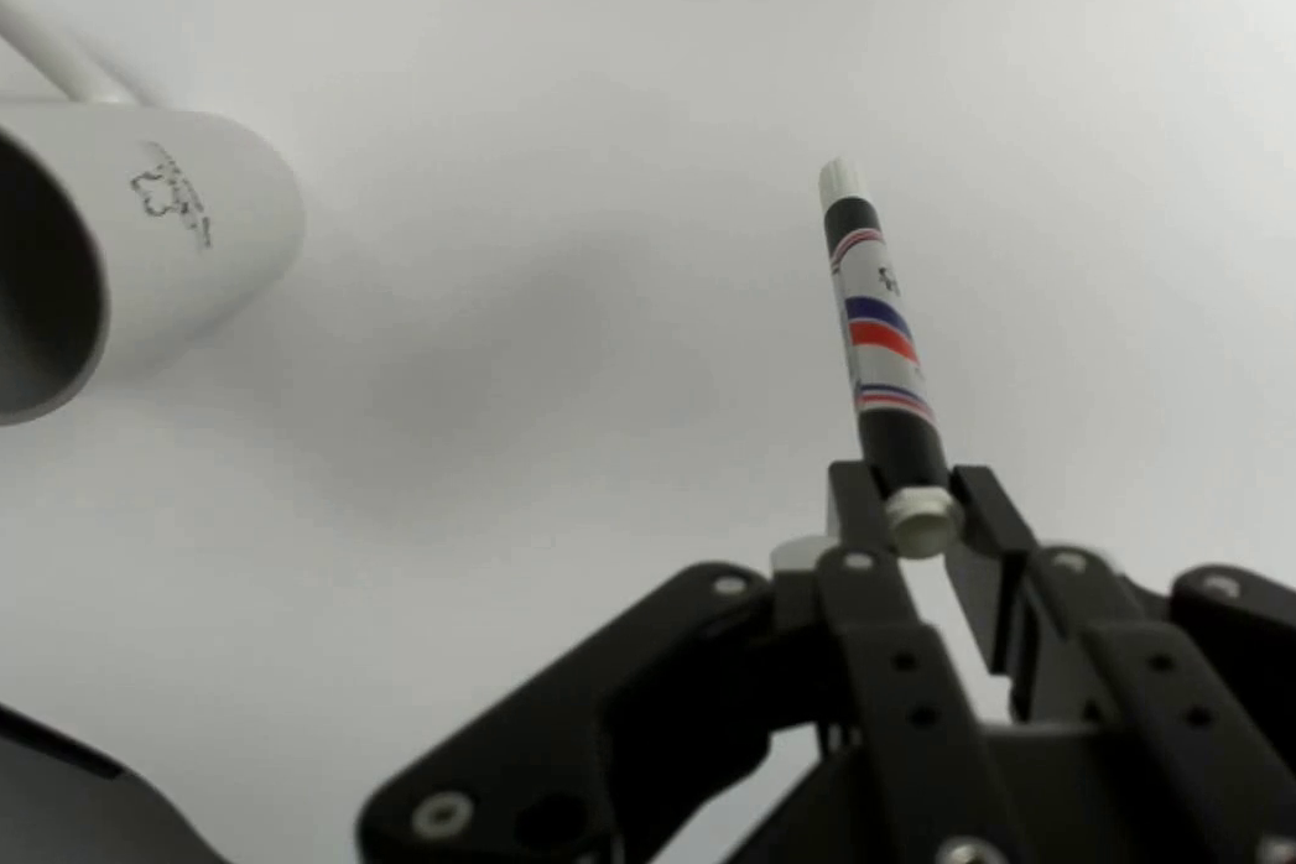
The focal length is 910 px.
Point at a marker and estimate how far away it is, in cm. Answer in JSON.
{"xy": [900, 441], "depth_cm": 17.0}
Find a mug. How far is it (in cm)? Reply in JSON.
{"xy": [130, 206], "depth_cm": 24.4}
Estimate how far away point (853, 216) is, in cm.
24.0
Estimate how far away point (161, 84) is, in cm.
33.5
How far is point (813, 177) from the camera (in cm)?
35.1
